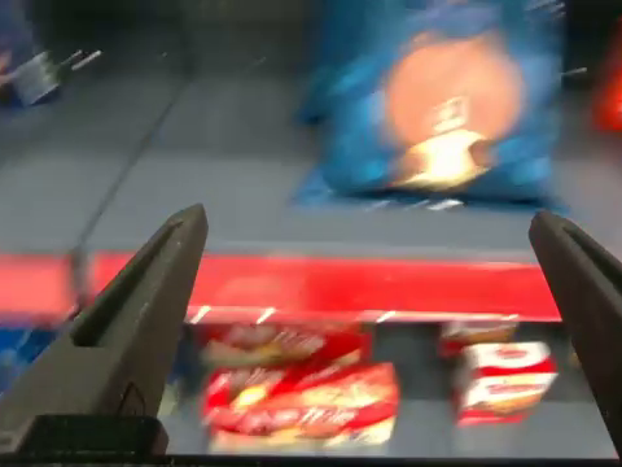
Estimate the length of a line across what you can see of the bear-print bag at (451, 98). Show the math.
Actual span ≈ 14.6 cm
Edges: (331, 93), (555, 103)
Apparent span = √((555 - 331)² + (103 - 93)²) = 224 px
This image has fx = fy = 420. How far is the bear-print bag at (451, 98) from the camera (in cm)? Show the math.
Distance = focal length × actual span / apparent span = 420 × 14.6 / 224 = 27.4 cm
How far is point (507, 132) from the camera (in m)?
0.270
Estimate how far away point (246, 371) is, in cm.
50.9
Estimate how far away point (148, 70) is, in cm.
49.0
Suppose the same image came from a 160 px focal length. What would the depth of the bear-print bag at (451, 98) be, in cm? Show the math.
Distance = focal length × actual span / apparent span = 160 × 14.6 / 224 = 10.4 cm
